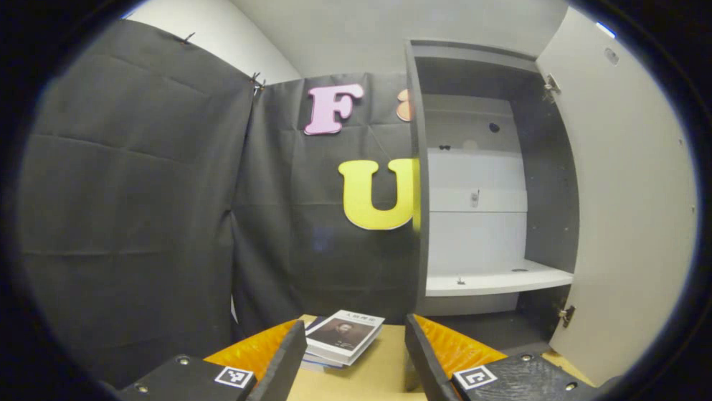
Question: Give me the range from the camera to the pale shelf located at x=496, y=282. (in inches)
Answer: 14.9 inches, roughly.

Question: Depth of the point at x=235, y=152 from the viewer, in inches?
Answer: Estimated at 43.0 inches.

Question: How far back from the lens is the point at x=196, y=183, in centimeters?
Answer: Maybe 83.0 centimeters.

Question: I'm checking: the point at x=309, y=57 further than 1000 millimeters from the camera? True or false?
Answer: True

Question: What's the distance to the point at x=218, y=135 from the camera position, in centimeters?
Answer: It's roughly 96.6 centimeters from the lens.

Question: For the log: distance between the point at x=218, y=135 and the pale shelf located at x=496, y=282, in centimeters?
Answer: Roughly 127.5 centimeters.

